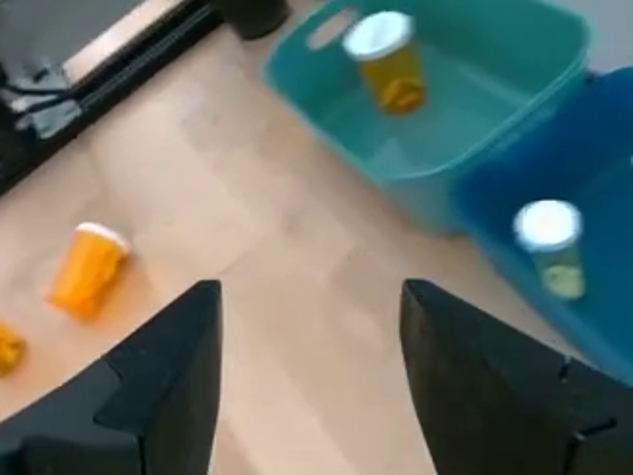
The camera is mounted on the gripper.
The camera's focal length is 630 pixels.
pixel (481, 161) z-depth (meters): 0.337
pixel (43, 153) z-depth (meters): 0.657
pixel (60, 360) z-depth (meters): 0.475
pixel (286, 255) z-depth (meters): 0.448
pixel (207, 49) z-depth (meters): 0.665
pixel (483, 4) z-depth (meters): 0.420
